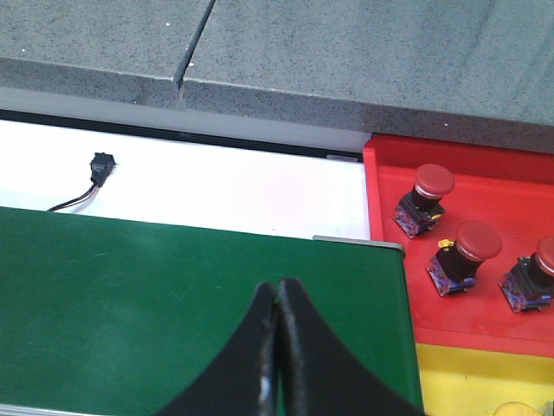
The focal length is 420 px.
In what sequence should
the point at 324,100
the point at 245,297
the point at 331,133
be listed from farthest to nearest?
the point at 331,133 → the point at 324,100 → the point at 245,297

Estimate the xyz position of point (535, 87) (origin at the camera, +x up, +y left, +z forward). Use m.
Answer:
(0.127, -0.294, 0.492)

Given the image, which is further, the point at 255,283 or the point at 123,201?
the point at 123,201

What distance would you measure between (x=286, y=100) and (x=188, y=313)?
0.253m

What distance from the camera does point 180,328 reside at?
0.990ft

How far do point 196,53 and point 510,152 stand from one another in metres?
0.375

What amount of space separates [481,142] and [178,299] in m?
0.365

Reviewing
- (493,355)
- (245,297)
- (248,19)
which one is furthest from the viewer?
(248,19)

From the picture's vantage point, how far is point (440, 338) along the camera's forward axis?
35.0cm

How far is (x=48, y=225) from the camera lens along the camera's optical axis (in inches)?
13.73

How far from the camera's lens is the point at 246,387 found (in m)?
0.067

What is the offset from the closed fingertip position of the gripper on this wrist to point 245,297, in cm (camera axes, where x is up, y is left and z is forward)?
(-4.3, 2.7, 20.4)

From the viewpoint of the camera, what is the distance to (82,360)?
28.3 cm

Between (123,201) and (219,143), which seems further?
(219,143)

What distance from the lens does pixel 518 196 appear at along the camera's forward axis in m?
0.503

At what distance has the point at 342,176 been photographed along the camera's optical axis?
511mm

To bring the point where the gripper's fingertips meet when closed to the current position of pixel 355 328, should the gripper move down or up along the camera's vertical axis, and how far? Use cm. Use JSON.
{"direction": "down", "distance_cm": 6.3}

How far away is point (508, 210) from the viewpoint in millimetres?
487

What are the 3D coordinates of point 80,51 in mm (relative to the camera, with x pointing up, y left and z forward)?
(162, 221, 472)

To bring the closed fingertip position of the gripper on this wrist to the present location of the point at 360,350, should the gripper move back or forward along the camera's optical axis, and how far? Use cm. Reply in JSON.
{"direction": "forward", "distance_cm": 18.3}

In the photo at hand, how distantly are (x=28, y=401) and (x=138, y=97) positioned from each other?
12.50 inches

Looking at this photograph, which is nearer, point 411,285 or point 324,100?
point 411,285

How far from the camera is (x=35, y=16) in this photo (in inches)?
20.19

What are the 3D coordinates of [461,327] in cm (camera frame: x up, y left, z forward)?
(-11.6, -16.5, 38.8)

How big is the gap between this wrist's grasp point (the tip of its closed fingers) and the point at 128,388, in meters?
0.206

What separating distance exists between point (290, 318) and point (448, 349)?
0.999 ft

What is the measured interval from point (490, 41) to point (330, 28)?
0.695 ft
